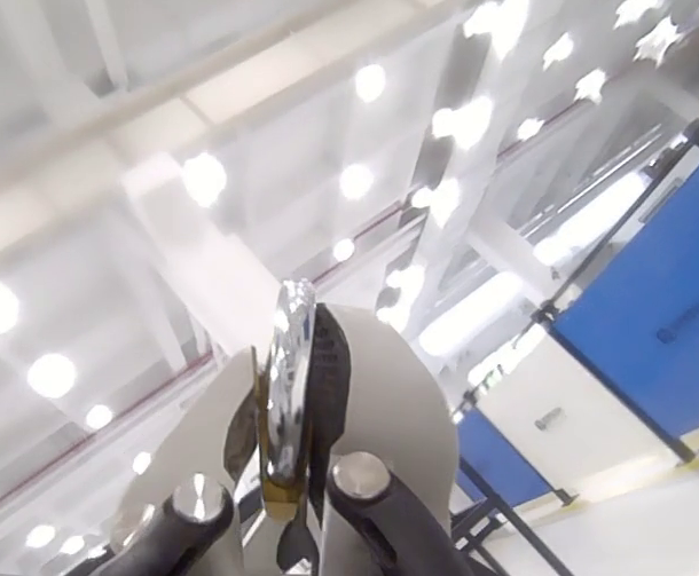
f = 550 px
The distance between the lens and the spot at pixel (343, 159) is 13.8 feet.
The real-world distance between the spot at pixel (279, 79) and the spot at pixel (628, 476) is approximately 10.0 feet.
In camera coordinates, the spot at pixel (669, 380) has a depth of 9.5 feet.
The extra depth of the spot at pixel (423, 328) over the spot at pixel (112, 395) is 4.7 feet.
